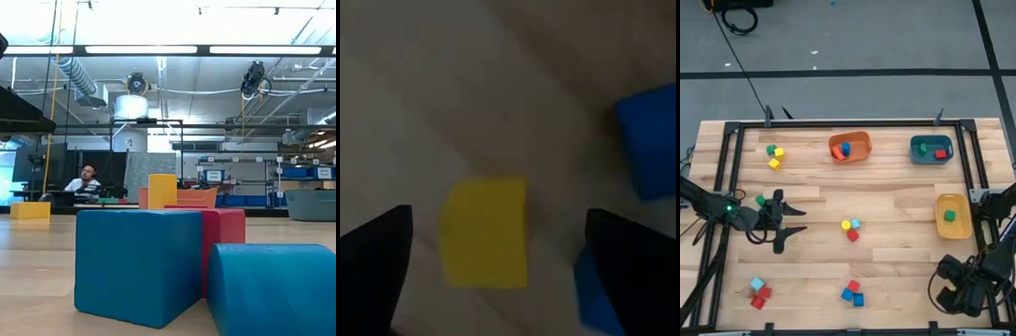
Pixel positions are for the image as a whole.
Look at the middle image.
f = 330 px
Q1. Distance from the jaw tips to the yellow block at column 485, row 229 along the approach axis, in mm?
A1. 5 mm

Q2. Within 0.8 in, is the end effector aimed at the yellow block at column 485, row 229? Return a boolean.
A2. True

